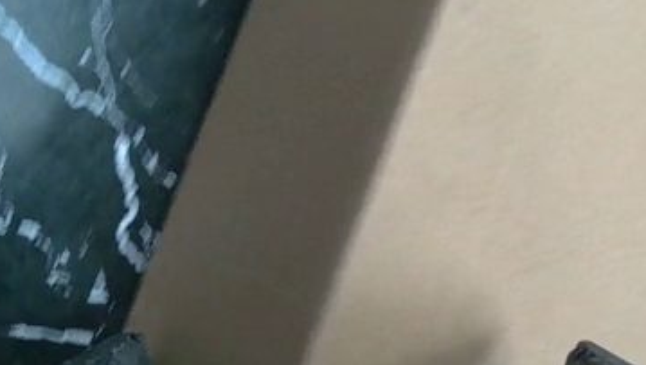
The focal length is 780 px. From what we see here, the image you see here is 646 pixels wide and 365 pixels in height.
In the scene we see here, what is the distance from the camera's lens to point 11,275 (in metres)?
0.15

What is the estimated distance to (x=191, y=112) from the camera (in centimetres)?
17.2

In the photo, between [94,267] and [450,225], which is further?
[94,267]

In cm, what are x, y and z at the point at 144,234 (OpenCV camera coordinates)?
(-3.8, 1.1, 16.9)

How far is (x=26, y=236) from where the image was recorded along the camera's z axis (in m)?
0.15

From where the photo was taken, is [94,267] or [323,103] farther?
[94,267]

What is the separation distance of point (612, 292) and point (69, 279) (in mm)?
128

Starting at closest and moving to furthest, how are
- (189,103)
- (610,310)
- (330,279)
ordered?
(330,279) → (189,103) → (610,310)

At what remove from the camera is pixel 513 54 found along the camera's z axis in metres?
0.14

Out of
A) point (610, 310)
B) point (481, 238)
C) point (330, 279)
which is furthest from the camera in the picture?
point (610, 310)

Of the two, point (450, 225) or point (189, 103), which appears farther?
point (189, 103)

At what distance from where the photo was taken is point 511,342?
0.16 metres

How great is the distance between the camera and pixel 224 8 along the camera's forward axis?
6.81 inches

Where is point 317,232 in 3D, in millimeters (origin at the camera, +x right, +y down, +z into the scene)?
(-1, 9, 131)

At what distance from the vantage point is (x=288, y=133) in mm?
143

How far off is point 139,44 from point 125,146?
21 millimetres

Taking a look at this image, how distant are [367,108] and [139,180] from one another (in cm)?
5.8

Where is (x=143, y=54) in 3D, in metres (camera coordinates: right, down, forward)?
(-0.036, -0.025, 0.162)

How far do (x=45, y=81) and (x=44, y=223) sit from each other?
1.07 inches

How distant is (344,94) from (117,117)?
0.05 m

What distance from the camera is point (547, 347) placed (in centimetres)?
17.3

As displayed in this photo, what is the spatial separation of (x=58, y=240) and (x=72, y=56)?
36 millimetres

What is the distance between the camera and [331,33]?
0.14m
